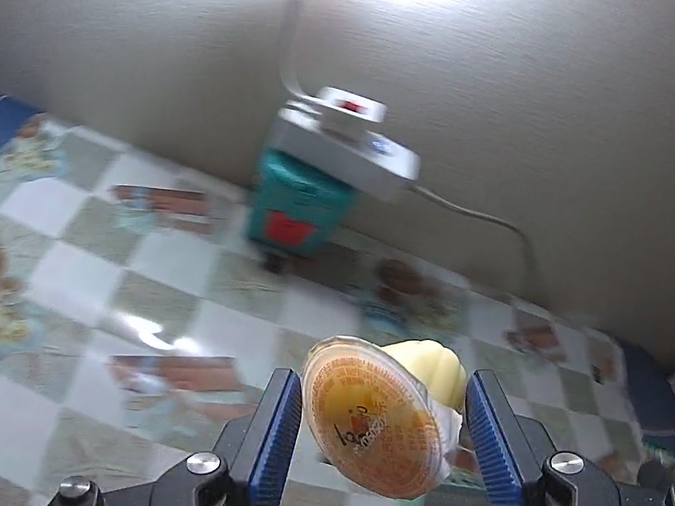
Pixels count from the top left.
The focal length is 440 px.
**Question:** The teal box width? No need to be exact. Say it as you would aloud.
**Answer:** Seven centimetres.

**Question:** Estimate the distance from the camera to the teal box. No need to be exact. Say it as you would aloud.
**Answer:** Thirty-five centimetres.

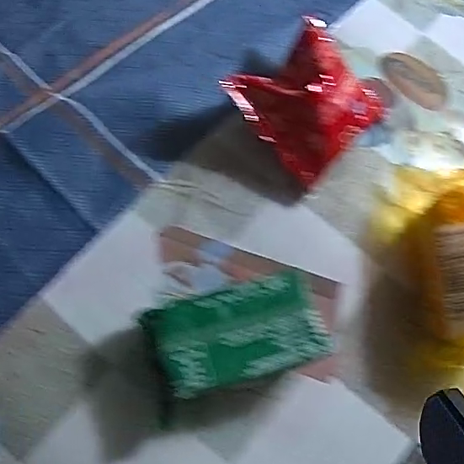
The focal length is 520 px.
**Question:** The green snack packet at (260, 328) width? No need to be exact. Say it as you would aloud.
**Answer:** Four centimetres.

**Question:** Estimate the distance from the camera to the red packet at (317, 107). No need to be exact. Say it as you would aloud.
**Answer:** Twenty-four centimetres.

